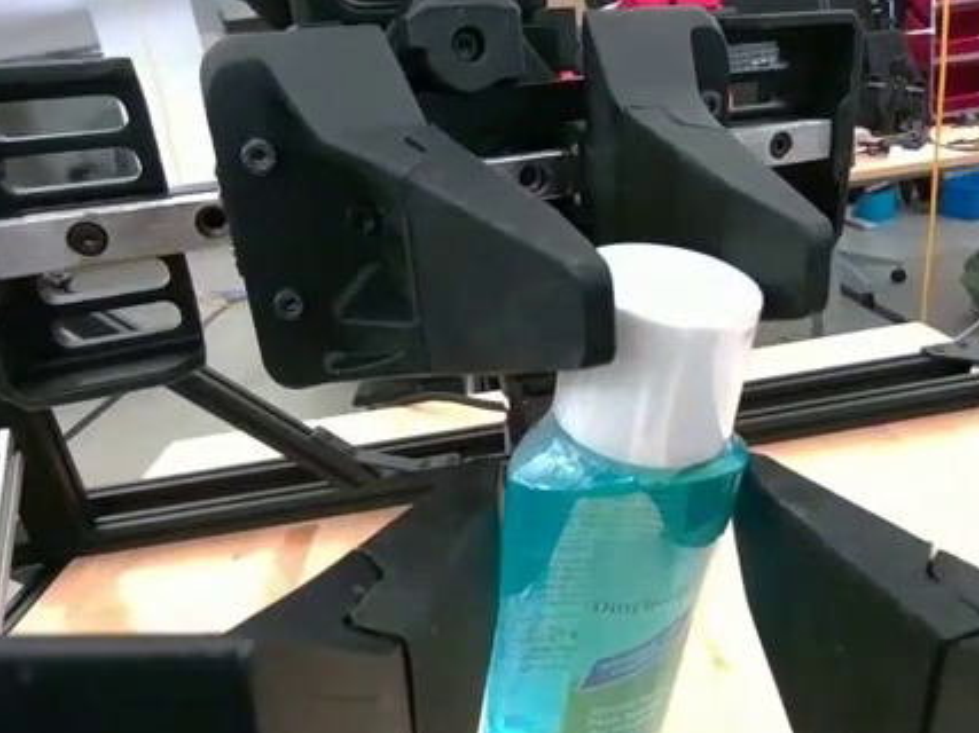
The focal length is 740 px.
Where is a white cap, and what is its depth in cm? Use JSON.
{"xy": [645, 408], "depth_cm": 9.0}
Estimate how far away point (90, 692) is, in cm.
3.5
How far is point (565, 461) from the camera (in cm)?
9.5
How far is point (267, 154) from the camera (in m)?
0.12
